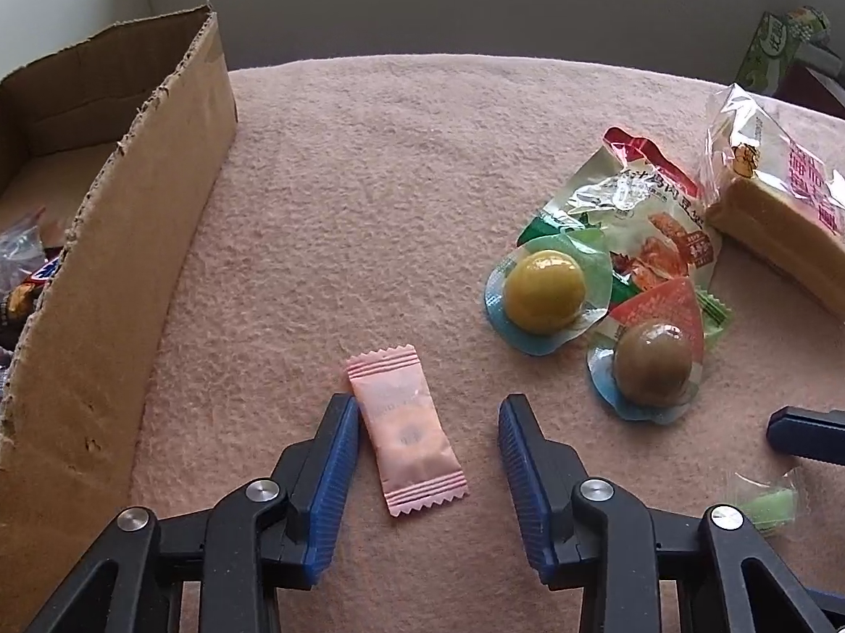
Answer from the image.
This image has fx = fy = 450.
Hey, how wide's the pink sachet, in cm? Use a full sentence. The span of the pink sachet from edge to edge is 2.0cm.
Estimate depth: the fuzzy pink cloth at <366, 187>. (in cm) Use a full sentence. From the viewpoint of this photo, the fuzzy pink cloth at <366, 187> is 17.2cm away.
